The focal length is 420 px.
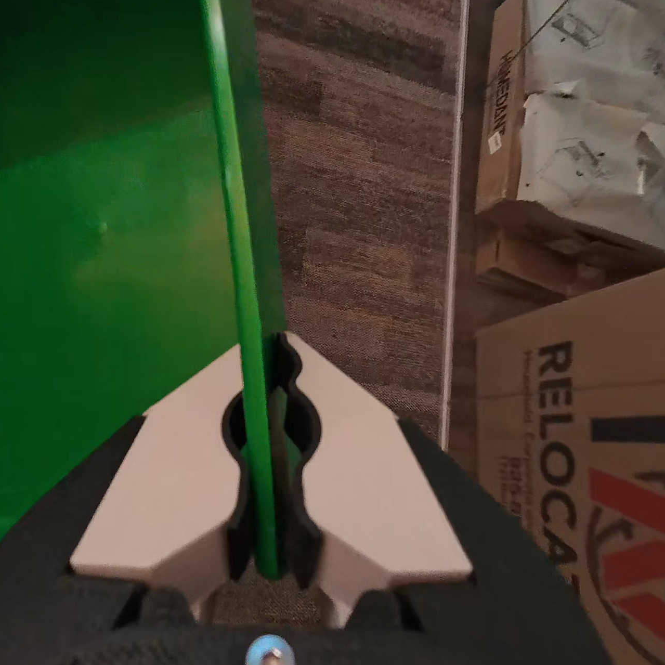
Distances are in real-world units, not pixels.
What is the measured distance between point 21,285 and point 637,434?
3.323 feet

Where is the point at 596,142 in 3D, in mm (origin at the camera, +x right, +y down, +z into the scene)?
(721, -521, 1386)

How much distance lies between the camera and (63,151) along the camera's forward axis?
221 mm

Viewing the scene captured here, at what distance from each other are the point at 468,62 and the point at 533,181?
590mm

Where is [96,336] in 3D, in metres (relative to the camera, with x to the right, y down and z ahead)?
(-0.124, 0.003, 0.201)

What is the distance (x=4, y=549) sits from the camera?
0.183ft

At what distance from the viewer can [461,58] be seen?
1.596 m

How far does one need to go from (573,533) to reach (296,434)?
1.067 metres

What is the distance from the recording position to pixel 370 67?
146.3cm

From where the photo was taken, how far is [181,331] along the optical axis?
0.197 meters

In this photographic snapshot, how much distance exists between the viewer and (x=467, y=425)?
4.229 feet

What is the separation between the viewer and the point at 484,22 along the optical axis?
1.670 m

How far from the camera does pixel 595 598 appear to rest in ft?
2.871

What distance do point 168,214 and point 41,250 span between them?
76 millimetres

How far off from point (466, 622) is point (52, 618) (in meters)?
0.057

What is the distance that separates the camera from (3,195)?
8.66 inches

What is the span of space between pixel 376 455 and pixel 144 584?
48mm

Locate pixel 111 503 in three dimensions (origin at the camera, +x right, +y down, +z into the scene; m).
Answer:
(-0.040, 0.030, 0.066)
